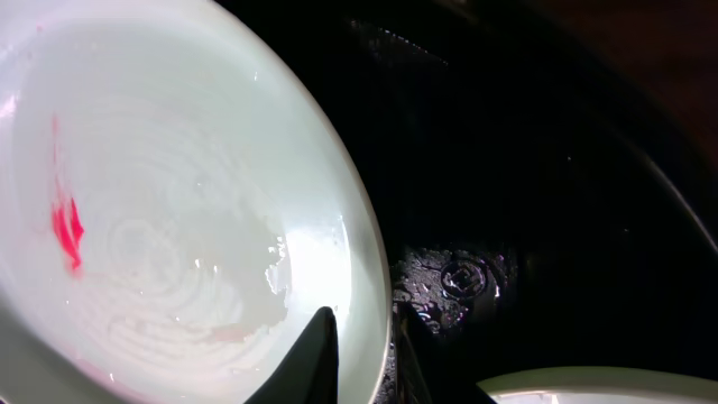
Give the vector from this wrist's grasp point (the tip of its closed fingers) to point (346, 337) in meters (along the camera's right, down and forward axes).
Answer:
(-0.003, 0.008, 0.020)

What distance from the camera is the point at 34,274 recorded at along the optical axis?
0.14 metres

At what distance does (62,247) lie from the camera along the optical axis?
13.2 cm

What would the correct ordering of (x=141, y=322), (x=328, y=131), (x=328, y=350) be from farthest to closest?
1. (x=141, y=322)
2. (x=328, y=131)
3. (x=328, y=350)

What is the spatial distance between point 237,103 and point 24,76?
0.07m

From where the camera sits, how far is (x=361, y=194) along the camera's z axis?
107mm

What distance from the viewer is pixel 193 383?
0.440 feet

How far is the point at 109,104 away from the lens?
0.11 metres

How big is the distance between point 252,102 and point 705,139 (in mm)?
118

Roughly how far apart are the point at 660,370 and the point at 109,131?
0.18m

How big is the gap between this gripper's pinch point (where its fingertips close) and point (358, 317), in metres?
0.02

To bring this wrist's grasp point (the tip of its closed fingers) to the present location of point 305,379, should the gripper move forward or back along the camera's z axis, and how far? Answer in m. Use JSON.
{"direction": "back", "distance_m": 0.035}

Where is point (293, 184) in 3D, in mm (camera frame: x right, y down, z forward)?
(-19, -5, 110)

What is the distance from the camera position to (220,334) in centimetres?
12.9

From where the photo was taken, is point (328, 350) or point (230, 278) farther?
point (230, 278)

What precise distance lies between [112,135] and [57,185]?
0.099 feet

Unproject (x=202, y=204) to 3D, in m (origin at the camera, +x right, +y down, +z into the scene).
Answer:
(-0.050, 0.001, 0.118)

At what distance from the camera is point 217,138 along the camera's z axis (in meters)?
0.11

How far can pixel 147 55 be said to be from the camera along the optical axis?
0.348 feet

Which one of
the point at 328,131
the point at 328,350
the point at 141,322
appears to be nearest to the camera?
the point at 328,350

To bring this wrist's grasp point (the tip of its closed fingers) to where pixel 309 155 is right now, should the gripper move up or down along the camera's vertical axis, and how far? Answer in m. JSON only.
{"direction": "up", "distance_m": 0.048}

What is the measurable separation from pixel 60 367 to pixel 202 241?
8.5 cm

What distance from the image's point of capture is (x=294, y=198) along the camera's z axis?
0.11 m

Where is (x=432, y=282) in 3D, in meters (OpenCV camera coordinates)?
(0.024, 0.025, 0.113)

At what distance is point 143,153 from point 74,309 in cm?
6.9

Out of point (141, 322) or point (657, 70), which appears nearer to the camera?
point (657, 70)
